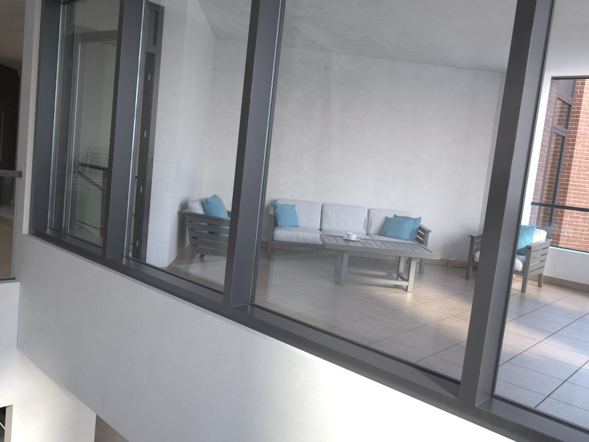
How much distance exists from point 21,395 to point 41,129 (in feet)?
7.36

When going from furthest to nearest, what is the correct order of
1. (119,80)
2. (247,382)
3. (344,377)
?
1. (119,80)
2. (247,382)
3. (344,377)

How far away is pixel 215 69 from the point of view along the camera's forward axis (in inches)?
108

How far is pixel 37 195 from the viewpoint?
412 cm

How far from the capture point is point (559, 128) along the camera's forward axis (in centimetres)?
161

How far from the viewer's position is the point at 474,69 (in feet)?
5.89

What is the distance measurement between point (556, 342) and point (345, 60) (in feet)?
4.44

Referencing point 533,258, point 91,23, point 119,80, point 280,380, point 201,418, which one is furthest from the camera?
point 91,23

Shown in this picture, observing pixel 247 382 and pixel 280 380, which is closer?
pixel 280 380

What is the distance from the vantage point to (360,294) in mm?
2122

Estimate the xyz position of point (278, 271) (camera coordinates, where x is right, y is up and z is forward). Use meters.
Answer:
(-0.08, -0.24, 2.44)

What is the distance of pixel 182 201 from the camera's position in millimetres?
2957

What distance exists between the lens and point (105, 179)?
11.7 feet

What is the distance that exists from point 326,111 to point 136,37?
65.3 inches

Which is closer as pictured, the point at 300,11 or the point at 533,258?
the point at 533,258

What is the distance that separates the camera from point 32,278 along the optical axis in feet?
13.1

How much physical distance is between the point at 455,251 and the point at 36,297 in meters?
3.37

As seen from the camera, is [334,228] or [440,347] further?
[334,228]

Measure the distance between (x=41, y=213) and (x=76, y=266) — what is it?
3.15 ft

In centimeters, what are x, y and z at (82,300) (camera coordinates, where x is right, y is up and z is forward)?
(-143, -54, 343)

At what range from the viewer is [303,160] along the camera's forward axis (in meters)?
2.33

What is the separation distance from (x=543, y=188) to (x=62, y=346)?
3.32 metres

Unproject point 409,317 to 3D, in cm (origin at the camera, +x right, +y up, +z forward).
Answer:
(45, -37, 197)
